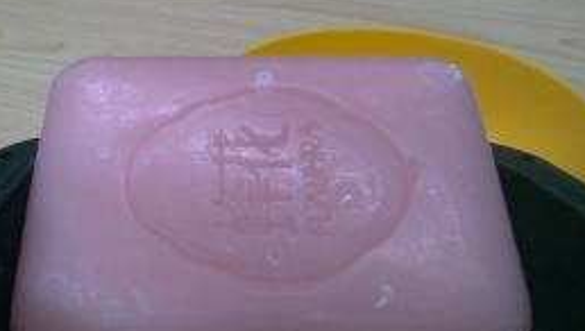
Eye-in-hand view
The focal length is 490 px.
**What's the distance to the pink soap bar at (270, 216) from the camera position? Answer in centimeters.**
7.1

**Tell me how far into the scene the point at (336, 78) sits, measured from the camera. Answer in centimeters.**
8.3

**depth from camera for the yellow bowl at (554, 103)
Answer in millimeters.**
172

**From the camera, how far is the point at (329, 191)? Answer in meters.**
0.074

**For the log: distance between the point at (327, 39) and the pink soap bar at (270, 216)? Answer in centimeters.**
12.8

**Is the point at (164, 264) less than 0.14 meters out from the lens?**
Yep

